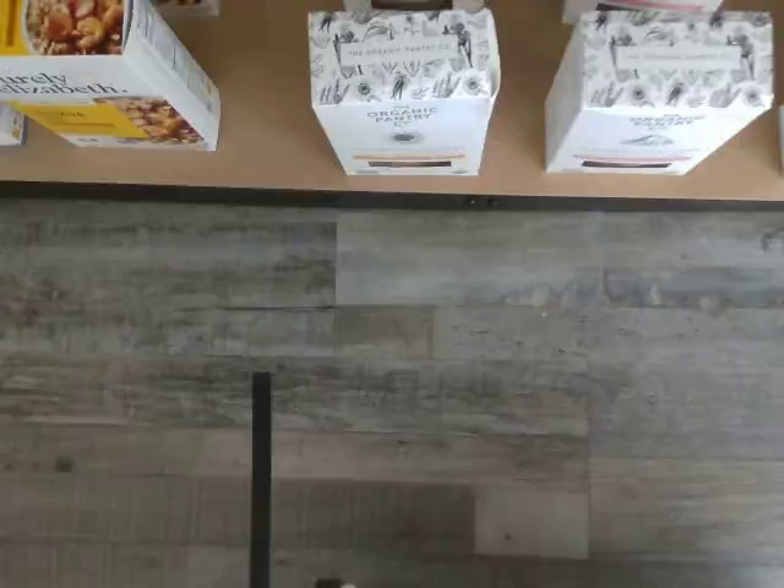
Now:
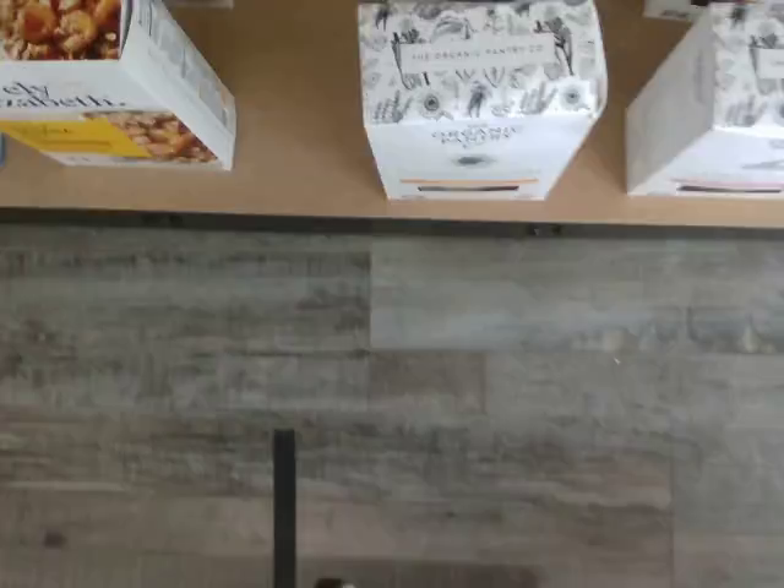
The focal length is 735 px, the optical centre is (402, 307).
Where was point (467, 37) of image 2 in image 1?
[391, 38]
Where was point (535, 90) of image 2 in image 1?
[444, 78]
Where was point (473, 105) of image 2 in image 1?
[396, 91]
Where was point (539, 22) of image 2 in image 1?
[446, 26]
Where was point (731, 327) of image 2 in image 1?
[640, 285]
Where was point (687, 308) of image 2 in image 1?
[603, 269]
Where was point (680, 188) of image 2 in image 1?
[583, 163]
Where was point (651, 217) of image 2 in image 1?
[565, 189]
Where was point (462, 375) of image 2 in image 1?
[413, 326]
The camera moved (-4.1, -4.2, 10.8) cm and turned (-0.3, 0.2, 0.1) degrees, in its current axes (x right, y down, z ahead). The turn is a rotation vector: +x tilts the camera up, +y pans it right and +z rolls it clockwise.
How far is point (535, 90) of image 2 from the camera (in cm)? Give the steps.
Same point in image 1: (444, 78)
Lens distortion: small
Without the rotation = (444, 78) rotated by (0.3, -0.2, -0.1) degrees = (441, 74)
Disparity in x = 441 - 535 = -94 px
Pixels from centre = 441 - 402 = 39 px
Depth = (focal length * move right - pixels from centre * move ahead) / disparity = (735 * (-4.1) - 39 * 10.8) / (-94) = (-3013.5 - 421.2) / (-94) = -3434.7 / (-94) = 36.5 cm
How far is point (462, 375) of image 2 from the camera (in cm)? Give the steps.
Same point in image 1: (413, 326)
Lens distortion: small
Without the rotation = (413, 326) rotated by (0.3, -0.2, -0.1) degrees = (410, 322)
Disparity in y = 322 - 375 = -53 px
Pixels from centre = 322 - 307 = 15 px
Depth = (focal length * move down - pixels from centre * move ahead) / disparity = (735 * (-4.2) - 15 * 10.8) / (-53) = (-3087 - 162) / (-53) = -3249 / (-53) = 61.3 cm
